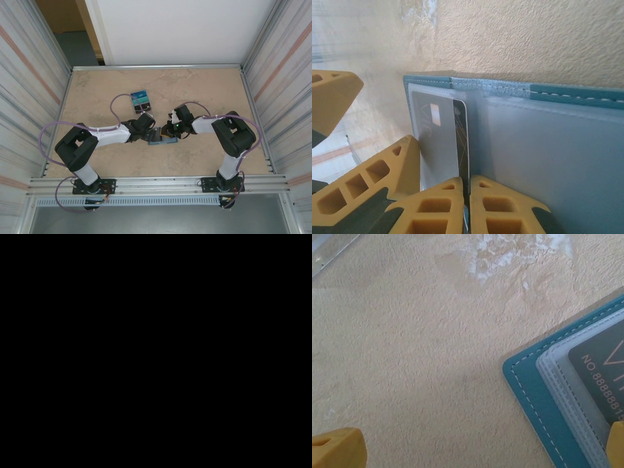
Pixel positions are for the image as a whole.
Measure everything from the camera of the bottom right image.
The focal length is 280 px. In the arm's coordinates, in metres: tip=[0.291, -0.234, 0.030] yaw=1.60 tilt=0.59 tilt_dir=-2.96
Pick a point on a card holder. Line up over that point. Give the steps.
Card holder: pixel (543, 408)
Where the gripper would land: (488, 428)
Gap right in the picture ≈ 0.020 m
Gap up in the picture ≈ 0.007 m
Picture right, in the arm's axes = (cos(yaw), sin(yaw)) = (cos(1.60), sin(1.60)) = (-0.029, 1.000)
Picture up, in the arm's axes = (-sin(yaw), cos(yaw)) = (-1.000, -0.029)
Move = gap right × picture right + gap up × picture up = 0.020 × (-0.029, 1.000) + 0.007 × (-1.000, -0.029) = (-0.008, 0.020) m
Target = tip + move = (0.291, -0.234) + (-0.008, 0.020) = (0.283, -0.214) m
Distance to move = √((-0.008)² + 0.020²) = 0.022 m
Lined up before the move (within 0.02 m)? 0.022 ≥ 0.02, so no
